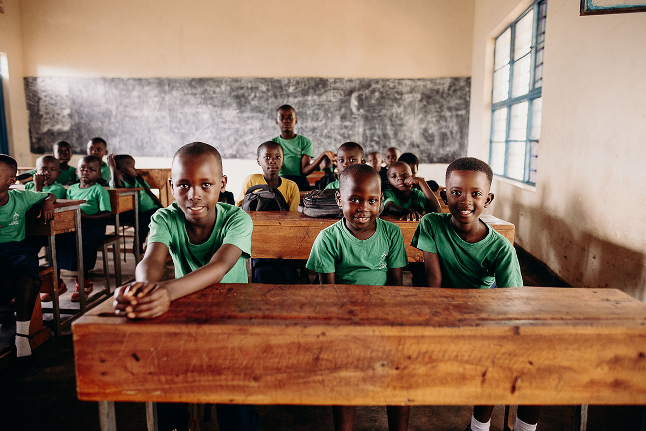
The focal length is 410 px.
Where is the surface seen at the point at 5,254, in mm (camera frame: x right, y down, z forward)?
(-1764, 214, 2256)

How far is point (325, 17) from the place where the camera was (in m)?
6.20

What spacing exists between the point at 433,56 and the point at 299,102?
214 cm

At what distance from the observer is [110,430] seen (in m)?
0.94

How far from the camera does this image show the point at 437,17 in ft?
19.9

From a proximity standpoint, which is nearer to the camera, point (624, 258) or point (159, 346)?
point (159, 346)

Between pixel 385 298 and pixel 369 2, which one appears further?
pixel 369 2

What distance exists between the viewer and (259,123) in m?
6.49

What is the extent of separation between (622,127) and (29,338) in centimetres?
362

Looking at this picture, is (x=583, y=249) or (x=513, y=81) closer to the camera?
(x=583, y=249)

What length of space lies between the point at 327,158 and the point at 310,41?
3.04 metres

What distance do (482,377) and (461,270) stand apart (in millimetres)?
676

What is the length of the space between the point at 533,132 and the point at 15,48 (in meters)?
7.75

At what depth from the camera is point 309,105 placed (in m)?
6.37

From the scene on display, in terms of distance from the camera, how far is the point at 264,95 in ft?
21.0

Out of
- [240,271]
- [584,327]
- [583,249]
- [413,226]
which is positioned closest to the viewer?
[584,327]

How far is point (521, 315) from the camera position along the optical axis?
91 cm

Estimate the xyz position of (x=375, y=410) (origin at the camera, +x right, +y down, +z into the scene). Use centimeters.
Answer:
(23, 87, 182)

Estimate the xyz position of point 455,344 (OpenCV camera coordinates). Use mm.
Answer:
(276, 269, 848)

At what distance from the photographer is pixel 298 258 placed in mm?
2260

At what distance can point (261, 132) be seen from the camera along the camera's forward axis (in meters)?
6.51

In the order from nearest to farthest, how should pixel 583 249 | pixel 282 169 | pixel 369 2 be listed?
pixel 583 249
pixel 282 169
pixel 369 2

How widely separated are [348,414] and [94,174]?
3.13 m
